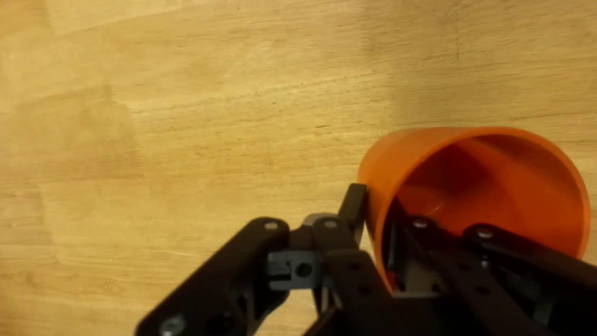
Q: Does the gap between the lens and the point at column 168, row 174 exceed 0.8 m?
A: No.
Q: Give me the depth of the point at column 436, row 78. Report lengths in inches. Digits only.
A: 11.4
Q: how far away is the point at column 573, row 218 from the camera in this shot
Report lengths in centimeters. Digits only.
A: 14.8
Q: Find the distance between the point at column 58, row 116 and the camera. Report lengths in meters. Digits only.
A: 0.423
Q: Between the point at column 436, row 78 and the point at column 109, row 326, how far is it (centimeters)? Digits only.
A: 44.9
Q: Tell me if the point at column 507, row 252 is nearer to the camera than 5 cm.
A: No.
